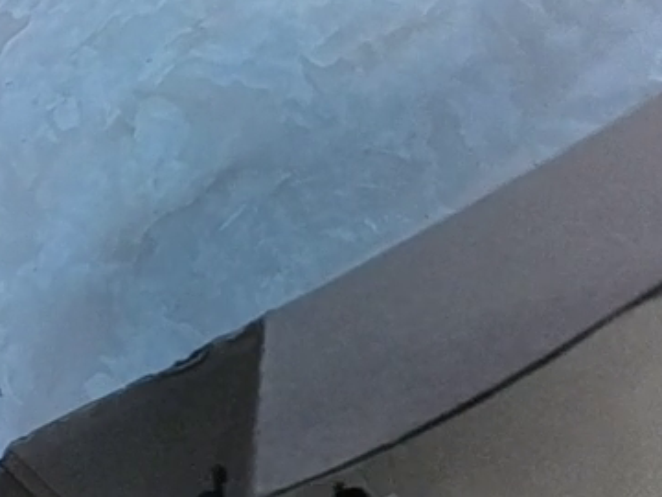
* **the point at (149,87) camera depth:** 28.1 cm
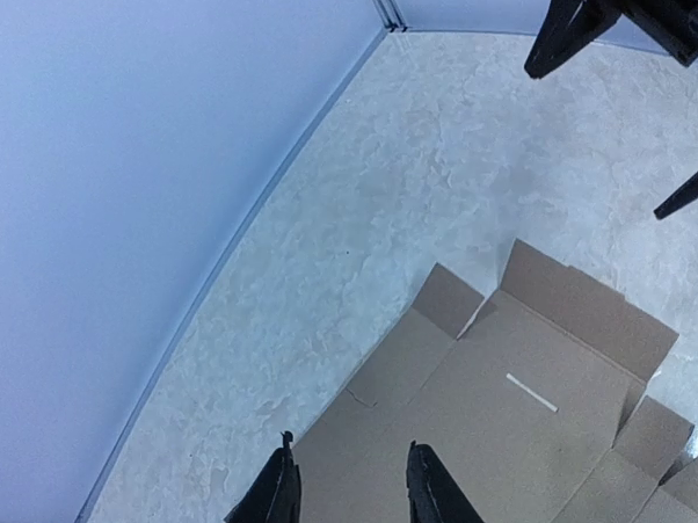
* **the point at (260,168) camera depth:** 64.0 cm
